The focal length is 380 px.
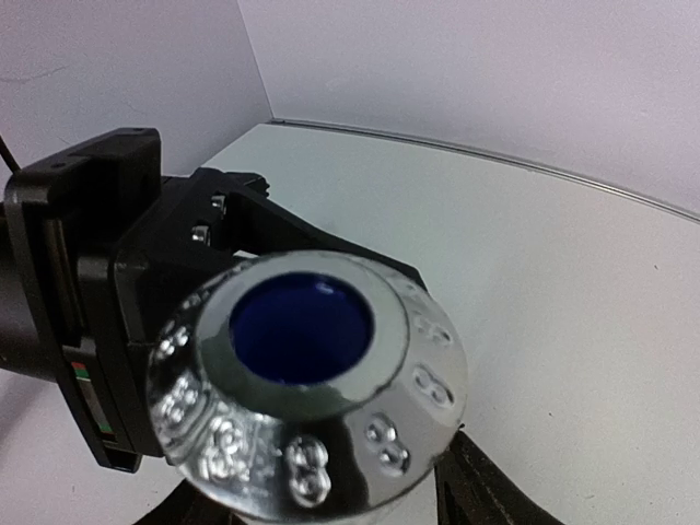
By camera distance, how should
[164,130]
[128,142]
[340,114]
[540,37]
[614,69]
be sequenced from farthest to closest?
[340,114] > [164,130] > [540,37] > [614,69] > [128,142]

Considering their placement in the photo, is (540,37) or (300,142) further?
(300,142)

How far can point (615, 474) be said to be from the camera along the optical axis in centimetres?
17.7

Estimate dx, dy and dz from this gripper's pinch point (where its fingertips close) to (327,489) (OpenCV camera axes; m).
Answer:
(-0.004, -0.018, -0.045)

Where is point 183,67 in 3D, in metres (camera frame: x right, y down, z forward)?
(-0.255, -0.314, 0.513)

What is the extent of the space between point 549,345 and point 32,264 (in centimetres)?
30.6

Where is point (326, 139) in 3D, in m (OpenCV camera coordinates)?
(-0.023, -0.186, 0.547)

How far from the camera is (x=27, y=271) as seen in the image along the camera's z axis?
2.40 inches

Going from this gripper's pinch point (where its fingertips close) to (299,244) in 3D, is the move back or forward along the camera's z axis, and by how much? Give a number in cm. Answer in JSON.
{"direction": "forward", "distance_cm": 2.4}

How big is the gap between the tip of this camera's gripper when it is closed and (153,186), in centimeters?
9.3

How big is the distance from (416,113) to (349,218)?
8.99 inches

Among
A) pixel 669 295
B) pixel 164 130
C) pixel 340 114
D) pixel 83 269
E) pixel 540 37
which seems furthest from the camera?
pixel 340 114

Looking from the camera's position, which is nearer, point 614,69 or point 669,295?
point 669,295

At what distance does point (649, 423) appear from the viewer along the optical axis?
19.0 cm

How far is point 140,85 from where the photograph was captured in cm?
46.6

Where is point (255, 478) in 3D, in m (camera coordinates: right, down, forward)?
(-0.013, 0.031, 0.048)

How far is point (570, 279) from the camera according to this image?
0.961 ft

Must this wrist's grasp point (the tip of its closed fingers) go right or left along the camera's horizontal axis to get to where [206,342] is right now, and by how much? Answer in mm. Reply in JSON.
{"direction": "left", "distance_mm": 25}

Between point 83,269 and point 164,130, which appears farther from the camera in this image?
point 164,130

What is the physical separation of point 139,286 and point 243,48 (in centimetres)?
67.1

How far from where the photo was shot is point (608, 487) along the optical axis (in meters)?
0.173

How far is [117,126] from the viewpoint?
457mm

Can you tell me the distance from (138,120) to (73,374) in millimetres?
532

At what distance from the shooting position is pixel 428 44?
0.431 metres

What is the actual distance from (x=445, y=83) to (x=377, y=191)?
0.190 meters

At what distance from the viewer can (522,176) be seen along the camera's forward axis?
40.2 centimetres

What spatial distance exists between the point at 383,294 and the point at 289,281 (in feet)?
0.060
